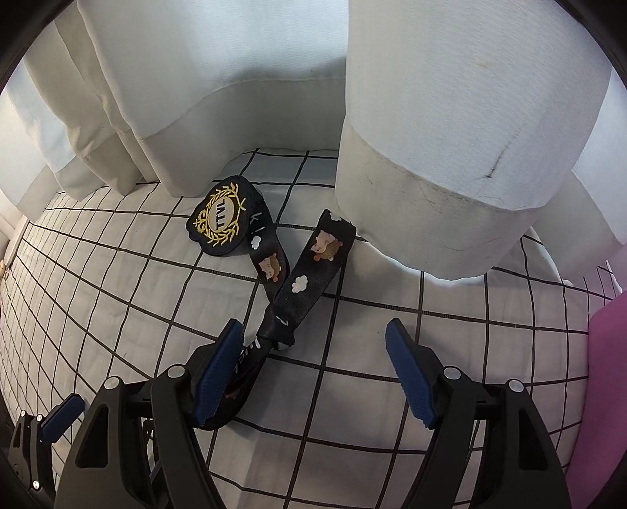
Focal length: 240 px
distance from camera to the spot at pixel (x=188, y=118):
4.9 inches
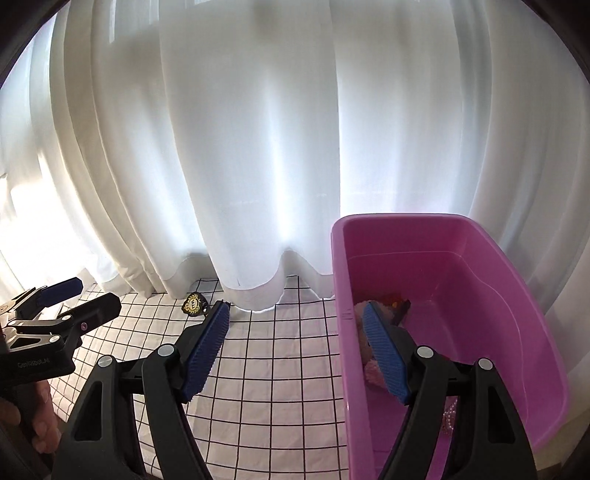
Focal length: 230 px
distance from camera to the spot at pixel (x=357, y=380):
5.7 inches
